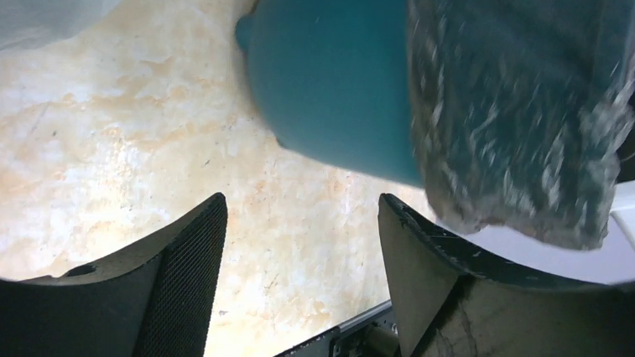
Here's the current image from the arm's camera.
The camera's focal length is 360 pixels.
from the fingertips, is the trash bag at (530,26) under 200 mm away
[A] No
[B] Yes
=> B
